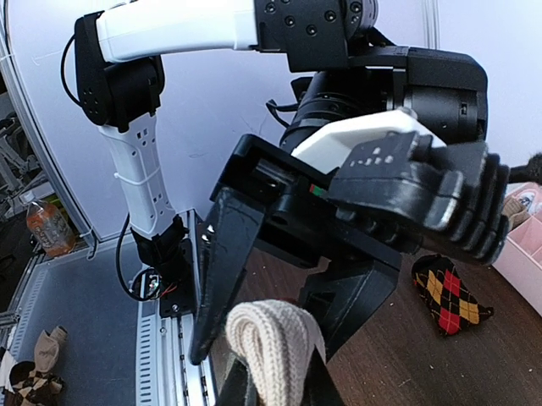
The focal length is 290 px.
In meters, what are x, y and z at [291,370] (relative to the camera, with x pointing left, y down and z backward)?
(-0.004, 0.042, -0.064)

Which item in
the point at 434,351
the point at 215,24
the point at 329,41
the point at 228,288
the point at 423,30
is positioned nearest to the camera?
the point at 228,288

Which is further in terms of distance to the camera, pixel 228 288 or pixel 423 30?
pixel 423 30

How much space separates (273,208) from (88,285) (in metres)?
0.625

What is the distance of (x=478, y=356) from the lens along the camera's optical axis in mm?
290

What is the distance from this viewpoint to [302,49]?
0.475ft

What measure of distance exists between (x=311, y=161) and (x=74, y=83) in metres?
0.567

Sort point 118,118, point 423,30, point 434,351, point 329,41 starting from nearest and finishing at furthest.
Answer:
1. point 329,41
2. point 118,118
3. point 434,351
4. point 423,30

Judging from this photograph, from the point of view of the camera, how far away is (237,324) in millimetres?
73

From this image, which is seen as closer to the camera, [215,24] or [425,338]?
[215,24]

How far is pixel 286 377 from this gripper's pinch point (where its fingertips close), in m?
0.032

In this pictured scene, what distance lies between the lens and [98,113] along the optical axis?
26.3cm

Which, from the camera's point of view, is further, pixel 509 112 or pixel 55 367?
pixel 509 112

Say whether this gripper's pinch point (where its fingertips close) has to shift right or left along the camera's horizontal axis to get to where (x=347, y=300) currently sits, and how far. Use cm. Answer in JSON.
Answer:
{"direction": "right", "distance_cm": 3.1}

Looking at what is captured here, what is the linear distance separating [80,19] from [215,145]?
0.455 metres

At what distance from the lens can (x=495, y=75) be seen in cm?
48.0

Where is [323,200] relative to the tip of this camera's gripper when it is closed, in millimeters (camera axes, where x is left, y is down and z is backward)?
(-19, -55, -31)

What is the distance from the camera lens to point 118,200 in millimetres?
639

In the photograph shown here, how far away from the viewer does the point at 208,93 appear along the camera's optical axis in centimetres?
57.7

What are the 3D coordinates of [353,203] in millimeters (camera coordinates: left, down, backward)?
(-21, 1, -75)

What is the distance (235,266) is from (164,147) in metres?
0.576

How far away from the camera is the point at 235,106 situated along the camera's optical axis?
60.9 cm

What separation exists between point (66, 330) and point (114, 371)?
18.0 cm

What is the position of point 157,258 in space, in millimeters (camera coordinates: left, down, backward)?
(198, 96, -448)

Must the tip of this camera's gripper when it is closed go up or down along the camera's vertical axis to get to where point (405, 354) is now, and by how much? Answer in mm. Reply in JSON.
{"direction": "down", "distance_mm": 158}

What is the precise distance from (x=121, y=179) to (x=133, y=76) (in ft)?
0.506

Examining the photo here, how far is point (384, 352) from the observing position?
341 millimetres
